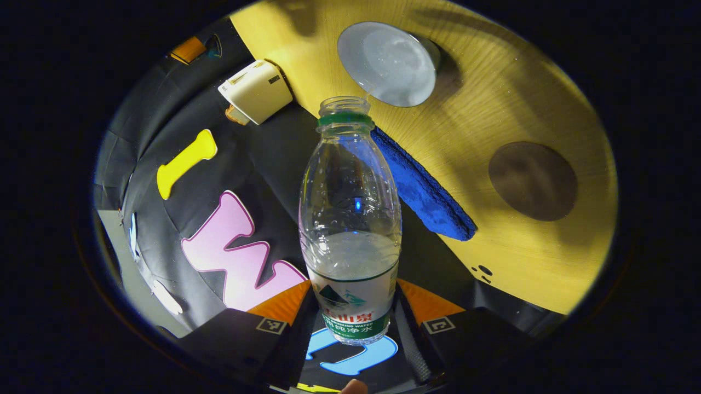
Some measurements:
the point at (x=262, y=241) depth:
391 millimetres.
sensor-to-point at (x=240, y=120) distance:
427 millimetres.
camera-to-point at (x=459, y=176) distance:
227 millimetres.
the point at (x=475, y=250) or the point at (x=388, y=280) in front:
The point at (x=388, y=280).
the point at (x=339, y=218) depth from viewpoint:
85 millimetres.
